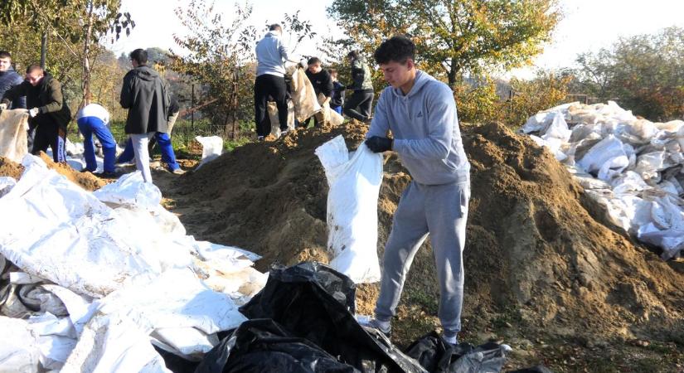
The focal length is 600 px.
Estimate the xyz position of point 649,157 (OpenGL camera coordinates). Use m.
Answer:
(3.83, 0.37, -7.42)

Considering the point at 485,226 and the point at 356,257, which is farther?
the point at 485,226

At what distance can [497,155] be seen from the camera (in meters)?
5.37

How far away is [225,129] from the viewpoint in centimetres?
1186

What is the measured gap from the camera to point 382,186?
5070 mm

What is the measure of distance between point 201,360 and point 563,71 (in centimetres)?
2602

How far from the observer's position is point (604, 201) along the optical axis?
567cm

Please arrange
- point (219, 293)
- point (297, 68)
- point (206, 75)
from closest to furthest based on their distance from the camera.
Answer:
point (219, 293) → point (297, 68) → point (206, 75)

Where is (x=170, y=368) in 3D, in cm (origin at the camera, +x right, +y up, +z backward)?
(-77, -81, -266)

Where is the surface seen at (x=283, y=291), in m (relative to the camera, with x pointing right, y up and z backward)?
(-0.28, -0.51, -2.88)

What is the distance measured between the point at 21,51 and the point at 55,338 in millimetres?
13945

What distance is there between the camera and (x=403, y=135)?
130 inches

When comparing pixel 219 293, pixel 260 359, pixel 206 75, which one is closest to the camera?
pixel 260 359

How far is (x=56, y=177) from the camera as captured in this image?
12.2 ft

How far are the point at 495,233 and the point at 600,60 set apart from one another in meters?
23.9

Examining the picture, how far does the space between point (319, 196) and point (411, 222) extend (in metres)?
1.97

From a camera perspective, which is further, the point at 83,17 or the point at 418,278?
the point at 83,17

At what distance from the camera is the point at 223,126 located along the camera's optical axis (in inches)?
472

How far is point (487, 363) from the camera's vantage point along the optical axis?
296 centimetres

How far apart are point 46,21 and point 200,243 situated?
21.9 ft

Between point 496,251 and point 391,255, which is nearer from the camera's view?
point 391,255

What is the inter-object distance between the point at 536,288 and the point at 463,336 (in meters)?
0.82

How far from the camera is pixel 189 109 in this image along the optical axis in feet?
36.6
